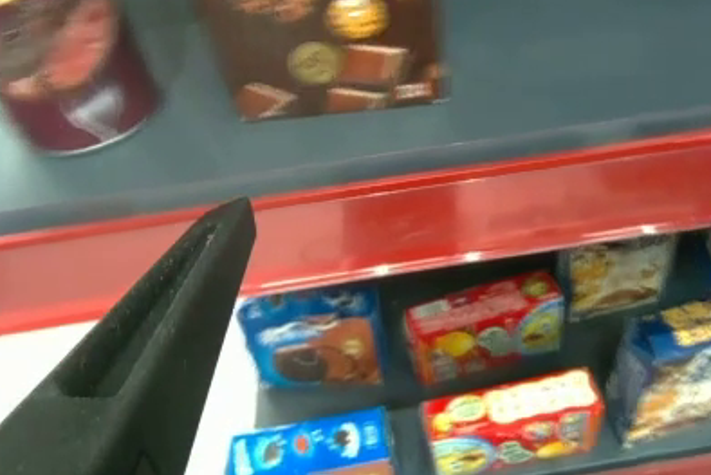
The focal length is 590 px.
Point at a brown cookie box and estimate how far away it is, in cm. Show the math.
Pixel: (316, 17)
Endpoints: (205, 25), (437, 6)
Span in the image = √((437 − 205)² + (25 − 6)²) = 233 px
Actual span ≈ 8.6 cm
Distance = focal length × actual span ÷ span in the image = 590 × 8.6 ÷ 233 = 21.8 cm
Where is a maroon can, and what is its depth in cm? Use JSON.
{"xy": [47, 35], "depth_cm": 21.4}
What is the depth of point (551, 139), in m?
0.240
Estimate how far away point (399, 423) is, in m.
0.559
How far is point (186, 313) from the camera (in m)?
0.093
